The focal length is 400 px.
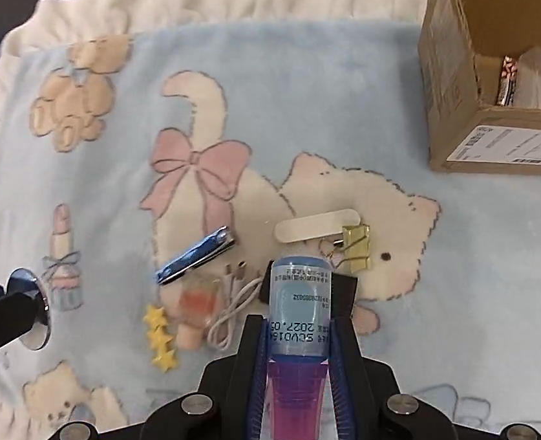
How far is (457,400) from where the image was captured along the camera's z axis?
258 mm

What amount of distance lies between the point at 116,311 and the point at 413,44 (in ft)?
1.122

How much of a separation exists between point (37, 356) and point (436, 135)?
1.339 feet

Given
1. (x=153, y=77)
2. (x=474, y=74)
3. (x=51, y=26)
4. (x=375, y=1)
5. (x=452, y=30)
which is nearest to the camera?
(x=474, y=74)

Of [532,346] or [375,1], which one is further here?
[375,1]

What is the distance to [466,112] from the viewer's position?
0.173 metres

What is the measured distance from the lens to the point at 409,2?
0.295 m

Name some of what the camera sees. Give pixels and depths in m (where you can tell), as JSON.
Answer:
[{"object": "gold binder clip", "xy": [357, 241], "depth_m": 0.282}, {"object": "knob", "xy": [38, 332], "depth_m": 0.154}, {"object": "purple cap", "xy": [295, 405], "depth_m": 0.111}, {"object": "nail clipper", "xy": [196, 257], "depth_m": 0.310}, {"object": "nail file", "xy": [315, 226], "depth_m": 0.294}, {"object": "white cable", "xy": [234, 308]}]

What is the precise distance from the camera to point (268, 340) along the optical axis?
0.115 meters

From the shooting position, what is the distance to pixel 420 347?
0.271 meters

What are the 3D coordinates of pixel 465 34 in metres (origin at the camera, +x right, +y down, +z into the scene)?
(0.092, -0.089, 0.158)

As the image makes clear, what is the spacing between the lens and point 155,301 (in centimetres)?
31.8

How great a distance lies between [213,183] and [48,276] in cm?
19.0

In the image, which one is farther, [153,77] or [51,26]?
[51,26]

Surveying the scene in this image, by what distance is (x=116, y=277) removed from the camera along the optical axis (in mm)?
328

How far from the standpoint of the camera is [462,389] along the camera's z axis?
25.9cm

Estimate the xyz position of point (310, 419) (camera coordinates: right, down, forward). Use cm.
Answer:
(1.2, 6.1, 11.1)

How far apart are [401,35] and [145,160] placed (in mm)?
246
